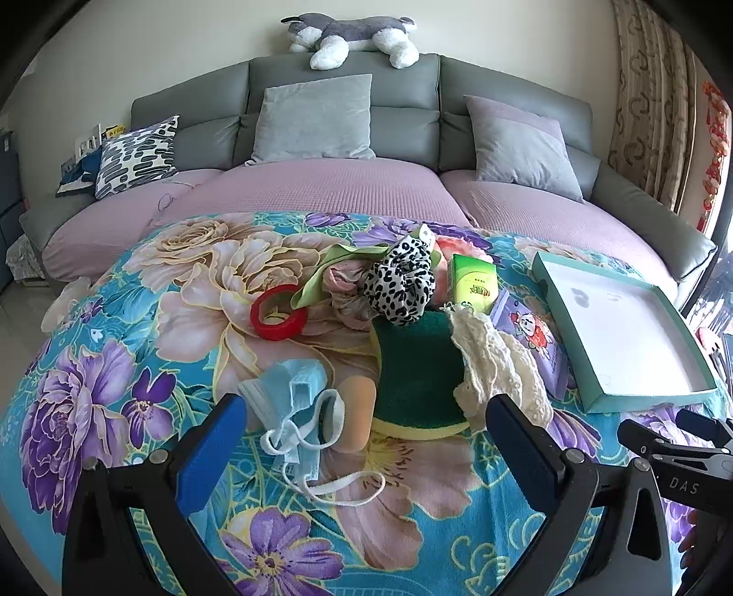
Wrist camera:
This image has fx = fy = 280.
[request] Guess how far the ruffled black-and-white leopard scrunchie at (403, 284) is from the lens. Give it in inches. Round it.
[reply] 7
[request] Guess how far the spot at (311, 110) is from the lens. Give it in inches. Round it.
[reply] 27
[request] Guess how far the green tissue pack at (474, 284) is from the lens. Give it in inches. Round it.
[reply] 9
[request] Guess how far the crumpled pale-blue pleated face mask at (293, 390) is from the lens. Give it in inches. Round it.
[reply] 5
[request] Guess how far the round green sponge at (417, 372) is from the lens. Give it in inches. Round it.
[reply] 7
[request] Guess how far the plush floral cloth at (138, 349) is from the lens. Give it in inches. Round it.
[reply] 8
